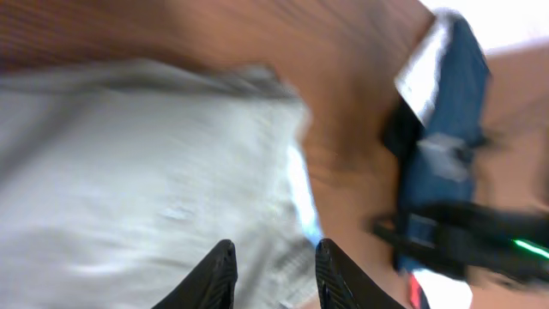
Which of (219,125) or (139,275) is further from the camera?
(219,125)

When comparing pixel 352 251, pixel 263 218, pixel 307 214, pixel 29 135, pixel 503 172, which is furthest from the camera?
pixel 503 172

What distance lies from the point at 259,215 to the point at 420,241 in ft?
0.526

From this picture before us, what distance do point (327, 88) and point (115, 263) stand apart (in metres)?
0.296

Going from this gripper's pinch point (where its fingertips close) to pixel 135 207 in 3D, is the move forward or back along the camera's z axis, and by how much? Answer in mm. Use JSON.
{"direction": "forward", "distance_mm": 124}

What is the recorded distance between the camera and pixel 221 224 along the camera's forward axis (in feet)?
0.889

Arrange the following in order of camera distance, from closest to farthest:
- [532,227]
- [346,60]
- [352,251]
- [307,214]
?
1. [532,227]
2. [307,214]
3. [346,60]
4. [352,251]

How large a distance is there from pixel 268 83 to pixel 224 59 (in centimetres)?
5.6

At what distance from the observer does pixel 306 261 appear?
352 mm

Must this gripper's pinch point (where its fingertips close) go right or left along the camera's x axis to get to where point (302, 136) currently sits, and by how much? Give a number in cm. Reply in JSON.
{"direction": "right", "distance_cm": 3.2}

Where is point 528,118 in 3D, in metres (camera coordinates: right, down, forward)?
(0.611, -0.088, 0.668)

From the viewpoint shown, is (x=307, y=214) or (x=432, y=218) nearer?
(x=432, y=218)

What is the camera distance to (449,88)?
0.504m

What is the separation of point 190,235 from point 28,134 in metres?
0.140

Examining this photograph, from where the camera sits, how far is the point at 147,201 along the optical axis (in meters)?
0.226

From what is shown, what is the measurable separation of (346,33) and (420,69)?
189 millimetres

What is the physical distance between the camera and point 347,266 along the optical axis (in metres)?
0.074

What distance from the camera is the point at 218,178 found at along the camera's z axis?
26.7cm

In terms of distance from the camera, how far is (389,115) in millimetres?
469

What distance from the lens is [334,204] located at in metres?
0.383

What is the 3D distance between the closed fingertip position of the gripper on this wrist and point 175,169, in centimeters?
17.0

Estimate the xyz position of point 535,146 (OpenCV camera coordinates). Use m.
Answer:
(0.606, -0.021, 0.645)

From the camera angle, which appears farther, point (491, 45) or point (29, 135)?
point (491, 45)

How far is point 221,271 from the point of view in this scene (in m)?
0.079

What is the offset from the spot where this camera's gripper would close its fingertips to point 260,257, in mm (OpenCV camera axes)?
(-17, 78, 208)

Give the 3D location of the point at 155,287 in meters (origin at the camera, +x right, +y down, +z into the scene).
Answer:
(-0.102, 0.112, 0.233)

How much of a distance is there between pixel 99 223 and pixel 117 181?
0.108ft
